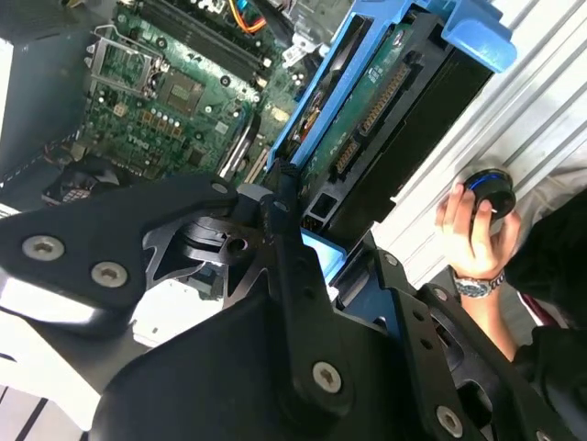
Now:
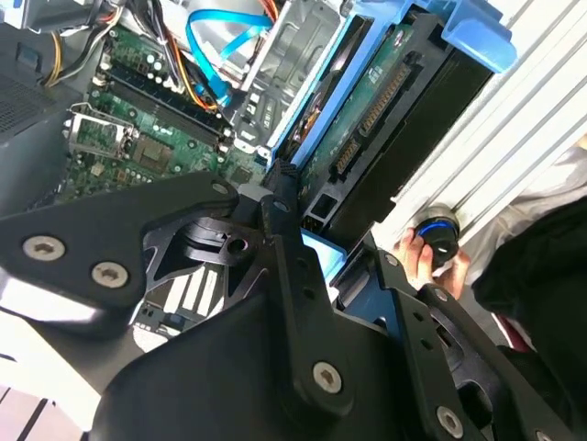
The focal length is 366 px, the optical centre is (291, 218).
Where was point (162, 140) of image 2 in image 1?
[194, 75]
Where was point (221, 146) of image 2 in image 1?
[259, 79]
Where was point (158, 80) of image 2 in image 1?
[193, 1]
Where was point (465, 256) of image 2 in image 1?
[517, 216]
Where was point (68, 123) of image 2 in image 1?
[91, 49]
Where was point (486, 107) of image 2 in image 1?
[553, 39]
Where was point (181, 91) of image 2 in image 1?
[219, 10]
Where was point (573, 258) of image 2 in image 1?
out of view
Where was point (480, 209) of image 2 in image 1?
[535, 164]
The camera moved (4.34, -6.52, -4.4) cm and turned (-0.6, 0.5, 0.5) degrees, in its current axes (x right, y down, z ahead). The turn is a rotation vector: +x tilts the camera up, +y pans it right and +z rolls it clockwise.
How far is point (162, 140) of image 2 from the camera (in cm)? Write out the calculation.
In image 1: (194, 75)
Lens distortion: small
Corrected for the turn = (194, 75) rotated by (0.6, -0.5, -0.5) degrees = (189, 71)
Parallax in y = 71 - 140 = -69 px
Pixels from centre = 71 - 218 = -147 px
Depth = (focal length * move down - pixels from centre * move ahead) / parallax = (366 * (-6.52) - (-147) * (-4.4)) / (-69) = (-2386.32 - 646.8) / (-69) = -3033.12 / (-69) = 44.0 cm
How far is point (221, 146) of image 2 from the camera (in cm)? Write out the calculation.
In image 1: (259, 79)
Lens distortion: small
Corrected for the turn = (259, 79) rotated by (0.6, -0.5, -0.5) degrees = (254, 75)
Parallax in y = 75 - 146 = -71 px
Pixels from centre = 75 - 218 = -143 px
Depth = (focal length * move down - pixels from centre * move ahead) / parallax = (366 * (-6.52) - (-143) * (-4.4)) / (-71) = (-2386.32 - 629.2) / (-71) = -3015.52 / (-71) = 42.5 cm
